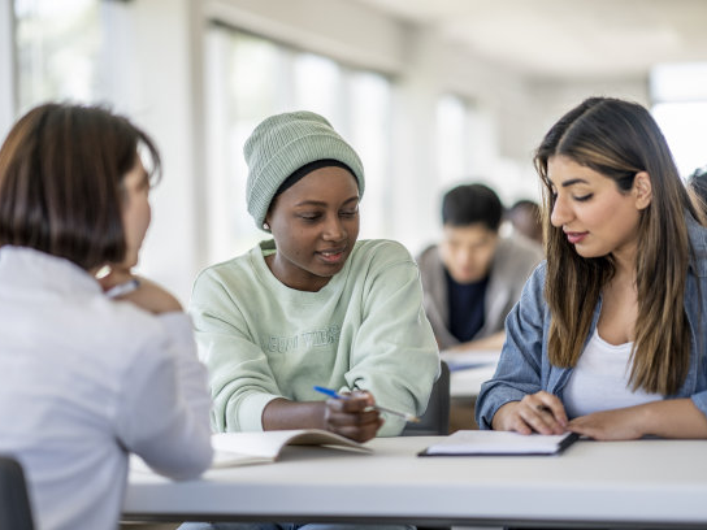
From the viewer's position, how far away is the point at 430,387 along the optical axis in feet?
6.56

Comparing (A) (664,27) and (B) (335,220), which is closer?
(B) (335,220)

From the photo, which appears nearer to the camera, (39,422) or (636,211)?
(39,422)

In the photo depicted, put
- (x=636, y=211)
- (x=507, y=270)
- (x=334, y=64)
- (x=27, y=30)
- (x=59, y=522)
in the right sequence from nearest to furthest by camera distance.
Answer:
(x=59, y=522)
(x=636, y=211)
(x=507, y=270)
(x=27, y=30)
(x=334, y=64)

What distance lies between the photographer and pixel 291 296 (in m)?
2.13

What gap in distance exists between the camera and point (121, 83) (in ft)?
20.0

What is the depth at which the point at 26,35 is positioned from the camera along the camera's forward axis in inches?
207

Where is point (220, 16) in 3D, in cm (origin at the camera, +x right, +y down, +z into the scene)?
(-87, -163, 674)

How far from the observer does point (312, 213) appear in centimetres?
206

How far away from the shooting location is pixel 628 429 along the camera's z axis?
1763mm

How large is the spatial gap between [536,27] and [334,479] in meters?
9.46

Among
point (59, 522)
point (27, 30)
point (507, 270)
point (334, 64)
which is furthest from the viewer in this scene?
point (334, 64)

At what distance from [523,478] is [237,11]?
227 inches

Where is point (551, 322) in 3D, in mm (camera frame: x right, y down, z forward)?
(397, 116, 2051)

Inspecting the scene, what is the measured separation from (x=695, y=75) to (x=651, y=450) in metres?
12.0

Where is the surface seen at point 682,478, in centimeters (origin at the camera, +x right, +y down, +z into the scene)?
(44, 28, 136)

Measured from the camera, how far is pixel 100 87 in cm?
591

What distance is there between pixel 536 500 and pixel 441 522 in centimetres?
13

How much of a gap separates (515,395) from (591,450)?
15.3 inches

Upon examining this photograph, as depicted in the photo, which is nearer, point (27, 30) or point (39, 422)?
point (39, 422)

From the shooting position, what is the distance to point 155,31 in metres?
6.06

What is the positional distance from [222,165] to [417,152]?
11.3 ft

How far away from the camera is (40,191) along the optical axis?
1287 millimetres
